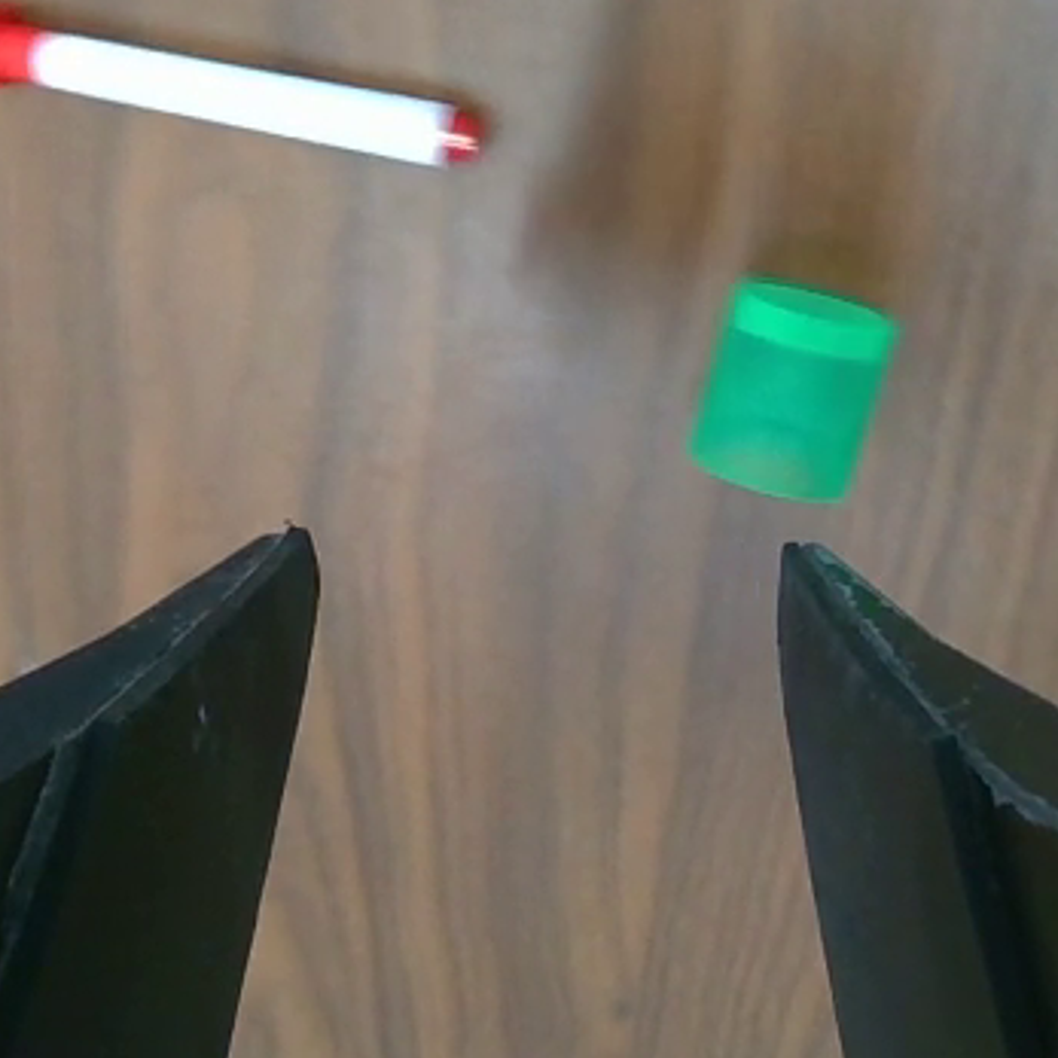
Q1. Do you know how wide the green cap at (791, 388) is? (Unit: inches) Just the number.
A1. 1.1

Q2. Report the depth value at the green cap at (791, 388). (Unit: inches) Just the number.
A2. 7.2

